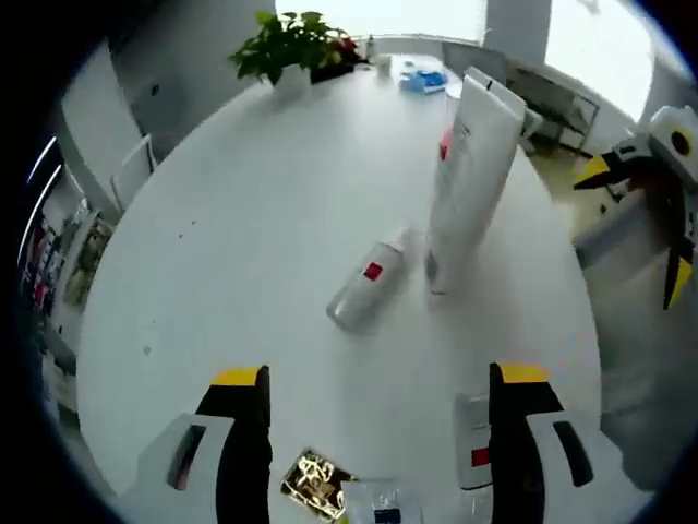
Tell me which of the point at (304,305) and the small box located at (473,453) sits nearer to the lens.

the small box located at (473,453)

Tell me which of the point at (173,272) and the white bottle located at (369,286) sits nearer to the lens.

the white bottle located at (369,286)

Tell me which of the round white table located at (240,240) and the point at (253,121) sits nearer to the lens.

the round white table located at (240,240)

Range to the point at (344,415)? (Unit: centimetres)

16.7 centimetres

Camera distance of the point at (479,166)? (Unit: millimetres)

99 millimetres

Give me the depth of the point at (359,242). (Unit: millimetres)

252 millimetres

